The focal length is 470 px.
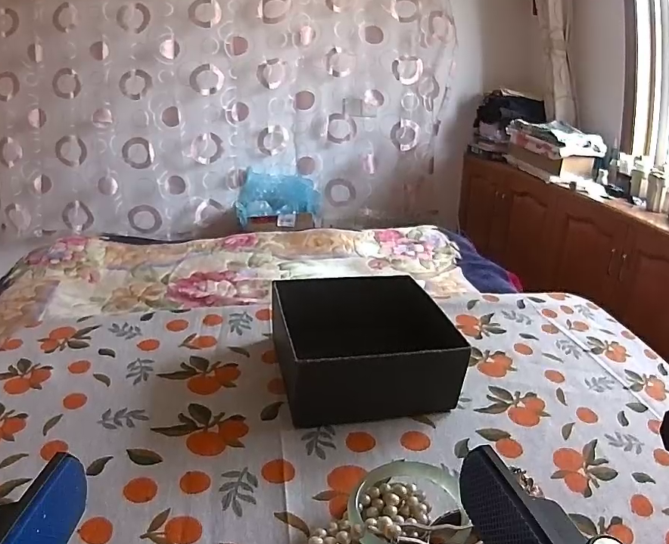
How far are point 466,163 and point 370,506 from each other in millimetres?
2294

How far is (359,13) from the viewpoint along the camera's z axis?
1.95 m

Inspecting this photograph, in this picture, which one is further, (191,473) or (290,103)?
(290,103)

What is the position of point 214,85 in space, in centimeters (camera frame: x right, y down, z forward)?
(-51.3, -85.4, 193.2)

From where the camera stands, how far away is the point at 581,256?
1.59m

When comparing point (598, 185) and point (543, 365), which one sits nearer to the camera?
point (543, 365)

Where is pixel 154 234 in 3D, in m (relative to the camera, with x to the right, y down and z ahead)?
(-0.844, -0.188, 2.092)

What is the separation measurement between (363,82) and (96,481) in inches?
83.87

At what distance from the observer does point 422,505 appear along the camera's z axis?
9.29 inches

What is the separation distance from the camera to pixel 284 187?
2145 millimetres

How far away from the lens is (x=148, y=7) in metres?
1.71

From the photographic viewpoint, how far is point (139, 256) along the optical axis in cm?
135.1

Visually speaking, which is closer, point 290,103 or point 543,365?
point 543,365

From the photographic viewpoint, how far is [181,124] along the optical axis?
6.396 feet

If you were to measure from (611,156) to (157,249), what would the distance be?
1.86 meters

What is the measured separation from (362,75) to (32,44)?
1.54 m

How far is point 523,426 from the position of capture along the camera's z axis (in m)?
0.32

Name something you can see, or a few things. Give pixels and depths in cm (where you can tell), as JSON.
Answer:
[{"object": "floral quilt", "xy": [245, 262], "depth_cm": 135.9}, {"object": "open black box", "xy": [370, 349]}]
